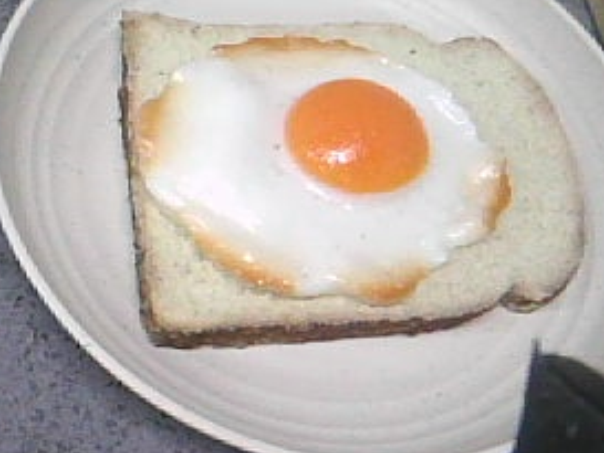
Tell me how far it is between the plate seen at 67,142 and pixel 509,246.
Approximately 13.2 centimeters
what is distance of the plate seen at 67,142 to the camera
Approximately 31.6 centimeters
For the log: distance between pixel 516,359 and pixel 454,416?
Approximately 2.9 centimeters
Are the camera and pixel 490,409 separated by more than 60 centimeters? (Y/N)
N
Measure pixel 490,409 to pixel 237,330, straight line.
Approximately 7.1 centimeters
camera to pixel 82,363 distance pls
Approximately 28.7 centimeters
Camera distance of pixel 516,359?
Approximately 31.5 centimeters
